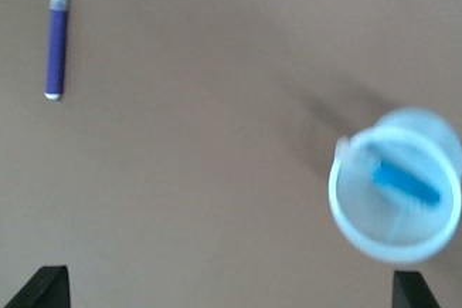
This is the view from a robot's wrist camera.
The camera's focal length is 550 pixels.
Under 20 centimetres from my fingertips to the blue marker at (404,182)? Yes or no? No
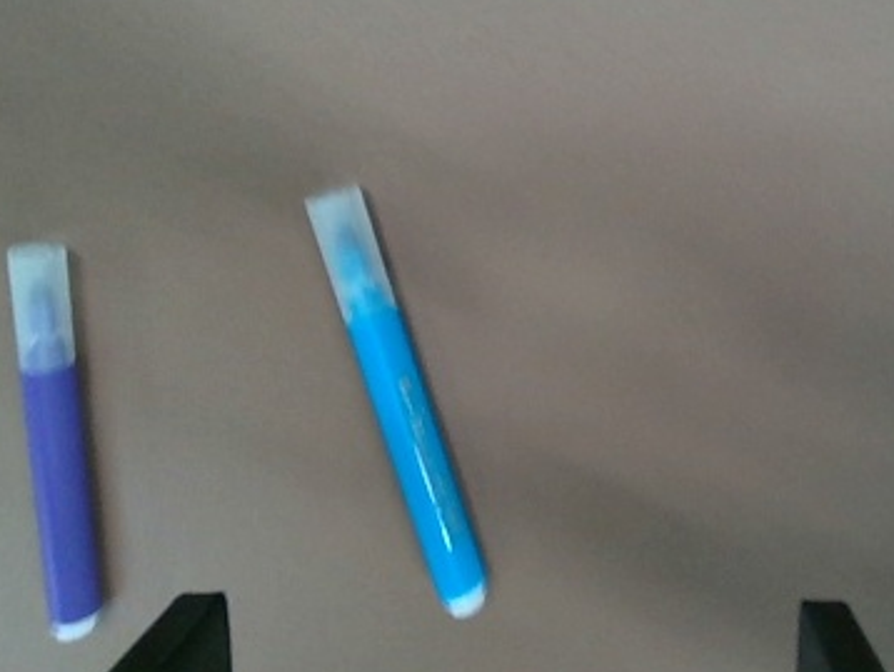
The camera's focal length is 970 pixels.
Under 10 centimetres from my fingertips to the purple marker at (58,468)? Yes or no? No
